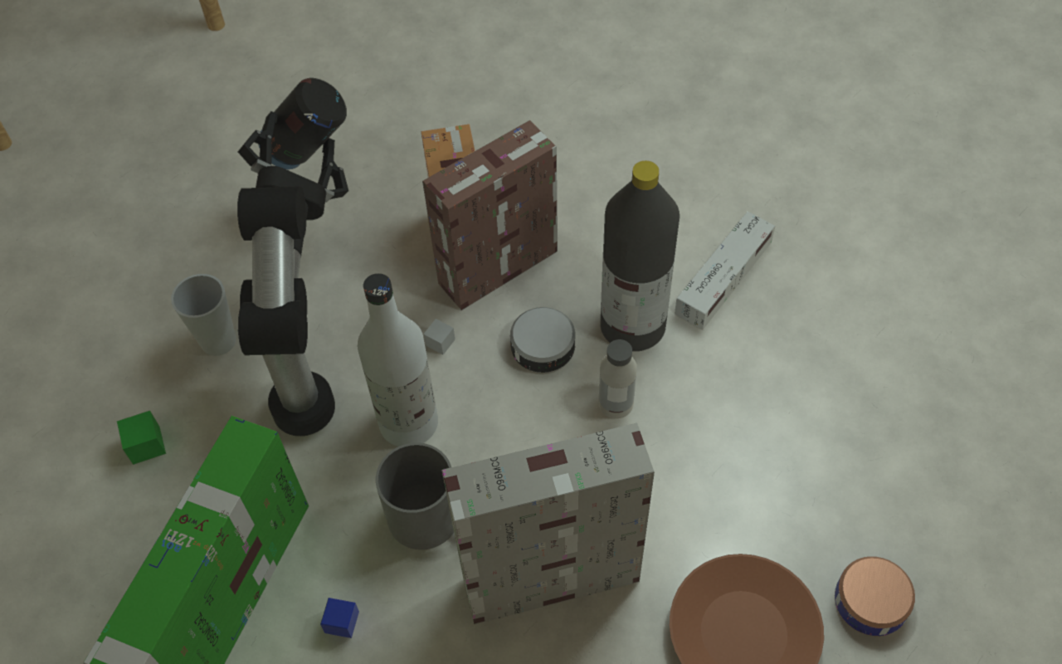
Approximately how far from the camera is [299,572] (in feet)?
4.659

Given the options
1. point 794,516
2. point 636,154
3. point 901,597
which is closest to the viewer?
point 901,597

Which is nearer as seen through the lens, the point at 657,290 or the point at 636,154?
the point at 657,290

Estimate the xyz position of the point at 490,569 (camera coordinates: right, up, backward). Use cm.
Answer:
(-4.2, -24.9, -125.7)

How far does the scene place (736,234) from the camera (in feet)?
5.339

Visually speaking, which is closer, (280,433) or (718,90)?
(280,433)

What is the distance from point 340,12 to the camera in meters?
1.941

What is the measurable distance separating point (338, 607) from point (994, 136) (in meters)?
1.154

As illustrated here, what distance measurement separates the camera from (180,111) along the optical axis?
1.831 m

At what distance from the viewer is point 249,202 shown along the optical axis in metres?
1.361

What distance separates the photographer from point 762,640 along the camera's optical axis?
4.452 ft

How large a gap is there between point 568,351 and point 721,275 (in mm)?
232

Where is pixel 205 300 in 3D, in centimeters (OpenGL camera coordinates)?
(-42.6, 4.1, -156.6)

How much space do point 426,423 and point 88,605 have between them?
448mm

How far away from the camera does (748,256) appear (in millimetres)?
1606

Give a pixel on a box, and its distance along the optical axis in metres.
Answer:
[494,213], 1.503 metres

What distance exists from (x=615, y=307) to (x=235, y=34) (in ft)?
2.755

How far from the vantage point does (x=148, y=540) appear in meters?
1.447
